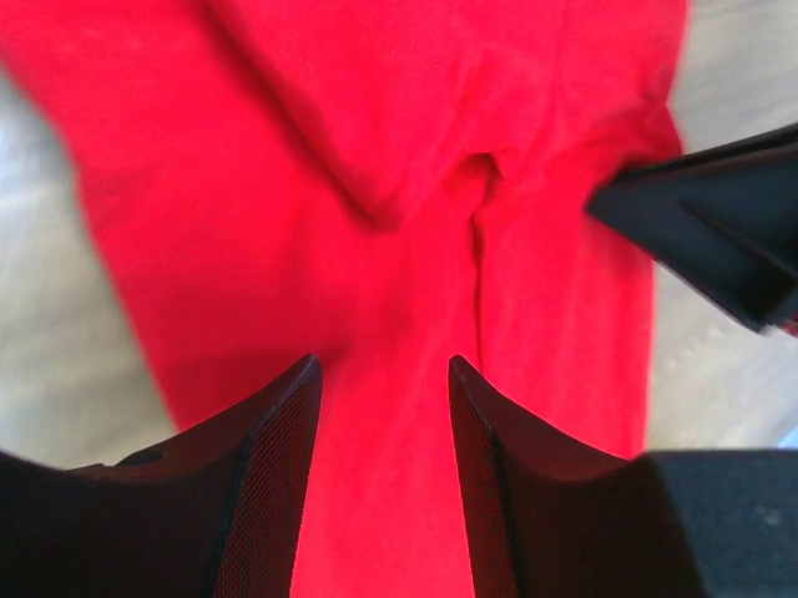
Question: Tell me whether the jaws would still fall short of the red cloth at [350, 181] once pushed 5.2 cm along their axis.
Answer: no

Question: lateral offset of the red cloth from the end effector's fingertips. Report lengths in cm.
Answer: left: 0.9 cm

